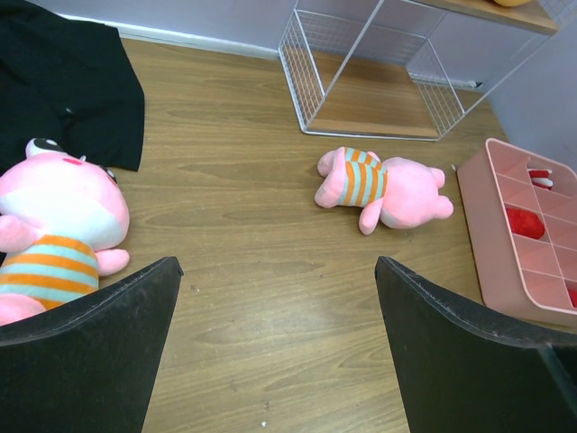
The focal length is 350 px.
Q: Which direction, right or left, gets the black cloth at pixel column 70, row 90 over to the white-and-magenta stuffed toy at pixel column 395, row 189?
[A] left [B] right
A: [B] right
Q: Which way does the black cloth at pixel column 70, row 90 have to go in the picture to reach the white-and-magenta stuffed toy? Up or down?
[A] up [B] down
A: [B] down
